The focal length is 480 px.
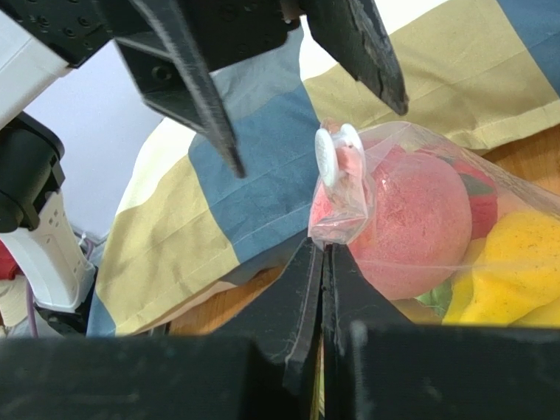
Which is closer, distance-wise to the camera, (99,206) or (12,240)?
(12,240)

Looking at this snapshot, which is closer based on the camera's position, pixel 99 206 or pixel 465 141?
pixel 465 141

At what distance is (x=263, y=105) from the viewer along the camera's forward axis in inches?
20.06

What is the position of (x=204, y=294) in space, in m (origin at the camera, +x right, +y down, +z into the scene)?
(-0.088, 0.099, 0.578)

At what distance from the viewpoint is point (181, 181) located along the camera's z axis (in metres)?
0.559

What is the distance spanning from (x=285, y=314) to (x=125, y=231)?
1.807ft

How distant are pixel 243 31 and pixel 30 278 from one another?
1.647 ft

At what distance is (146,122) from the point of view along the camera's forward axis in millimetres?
810

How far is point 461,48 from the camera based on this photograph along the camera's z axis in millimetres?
388

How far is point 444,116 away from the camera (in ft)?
1.353

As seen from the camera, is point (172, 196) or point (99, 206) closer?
point (172, 196)

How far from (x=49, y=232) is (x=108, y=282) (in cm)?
11.6

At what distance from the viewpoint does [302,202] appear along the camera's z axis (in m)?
0.491

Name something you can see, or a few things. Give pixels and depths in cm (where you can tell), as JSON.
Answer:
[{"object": "pink-red fruit", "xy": [412, 221], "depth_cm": 17.0}, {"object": "white zip slider", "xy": [327, 161]}]

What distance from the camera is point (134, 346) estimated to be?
0.035 metres

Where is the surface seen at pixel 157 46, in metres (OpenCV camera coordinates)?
(-0.041, -0.055, 0.162)

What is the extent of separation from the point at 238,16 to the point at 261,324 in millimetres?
136

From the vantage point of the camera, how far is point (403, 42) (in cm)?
42.4
